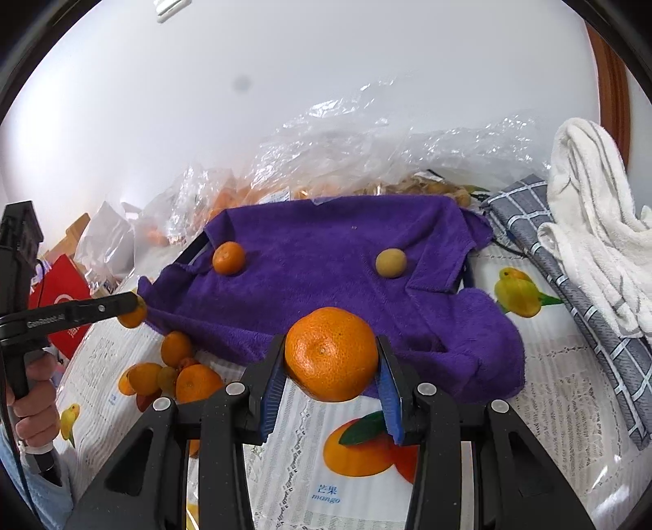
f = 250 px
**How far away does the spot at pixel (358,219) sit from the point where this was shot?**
29.8 cm

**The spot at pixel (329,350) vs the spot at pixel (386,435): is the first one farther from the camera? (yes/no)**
no

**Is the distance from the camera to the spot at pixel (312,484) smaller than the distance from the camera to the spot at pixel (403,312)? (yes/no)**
yes

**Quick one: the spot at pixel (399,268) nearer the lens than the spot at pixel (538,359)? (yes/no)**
no

